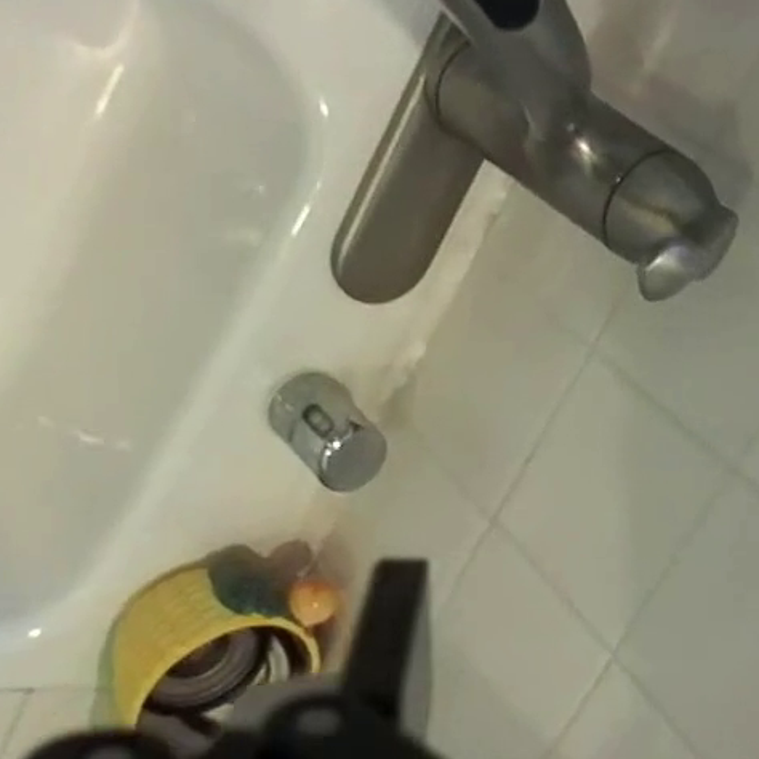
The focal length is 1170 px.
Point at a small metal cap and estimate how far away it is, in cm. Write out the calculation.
Position in the image: (332, 433)
Endpoints: (284, 381), (372, 478)
Size in pixels = sqrt((372 - 284)^2 + (478 - 381)^2) = 131 px
Real size: about 7.6 cm
Distance from the camera = focal length * real size / size in pixels = 1170 * 7.6 / 131 = 67.9 cm
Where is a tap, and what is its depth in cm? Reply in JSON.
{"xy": [545, 149], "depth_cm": 51.1}
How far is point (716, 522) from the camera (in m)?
0.548
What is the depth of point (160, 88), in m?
0.682
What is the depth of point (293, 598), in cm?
68.3
